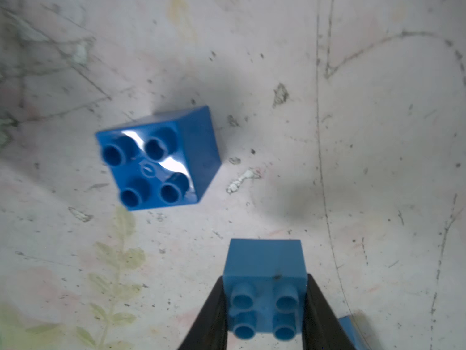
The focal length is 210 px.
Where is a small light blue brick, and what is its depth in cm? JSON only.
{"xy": [265, 274], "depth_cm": 7.8}
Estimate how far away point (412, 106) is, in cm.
10.1
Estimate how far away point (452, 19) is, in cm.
8.8
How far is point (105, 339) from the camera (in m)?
0.18
